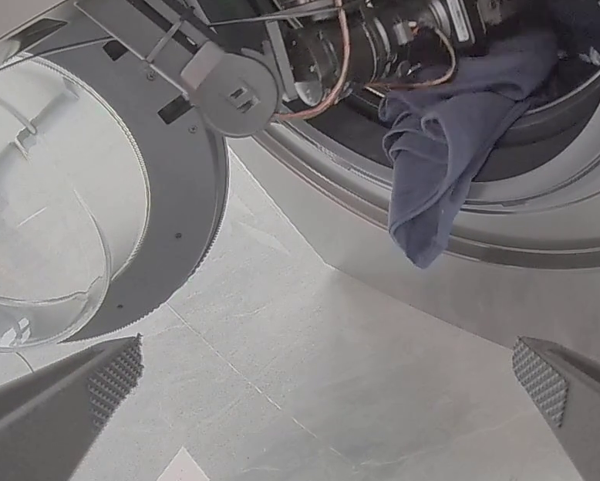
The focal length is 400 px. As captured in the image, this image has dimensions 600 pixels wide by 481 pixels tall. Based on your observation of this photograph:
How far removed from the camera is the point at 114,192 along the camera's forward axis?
1.204ft

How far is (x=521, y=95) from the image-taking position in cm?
25.3

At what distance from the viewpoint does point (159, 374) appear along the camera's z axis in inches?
30.11

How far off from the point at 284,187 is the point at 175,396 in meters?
0.467

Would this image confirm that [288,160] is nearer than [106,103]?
No

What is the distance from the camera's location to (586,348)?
343 mm

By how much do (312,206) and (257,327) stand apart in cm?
32.1

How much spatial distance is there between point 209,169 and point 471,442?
43.4cm

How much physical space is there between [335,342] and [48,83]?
0.514m

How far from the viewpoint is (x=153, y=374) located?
2.544 feet

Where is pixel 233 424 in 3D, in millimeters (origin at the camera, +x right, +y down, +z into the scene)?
(-104, 293, 628)

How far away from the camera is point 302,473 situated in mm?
532

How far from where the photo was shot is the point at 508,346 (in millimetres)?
480

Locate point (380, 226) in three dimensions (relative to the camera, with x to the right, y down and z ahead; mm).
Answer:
(80, -13, 398)

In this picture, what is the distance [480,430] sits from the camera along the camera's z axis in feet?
1.482

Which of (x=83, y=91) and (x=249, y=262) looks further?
(x=249, y=262)

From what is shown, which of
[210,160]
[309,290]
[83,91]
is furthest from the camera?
[309,290]

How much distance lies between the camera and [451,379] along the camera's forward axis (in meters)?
0.505

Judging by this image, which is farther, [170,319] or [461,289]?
[170,319]

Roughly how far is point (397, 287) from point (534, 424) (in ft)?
0.803

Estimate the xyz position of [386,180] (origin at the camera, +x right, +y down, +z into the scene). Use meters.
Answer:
(0.071, -0.048, 0.321)

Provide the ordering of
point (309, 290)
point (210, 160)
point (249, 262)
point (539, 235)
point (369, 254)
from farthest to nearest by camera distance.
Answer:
point (249, 262) → point (309, 290) → point (369, 254) → point (210, 160) → point (539, 235)

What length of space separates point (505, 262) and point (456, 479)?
29.7 centimetres
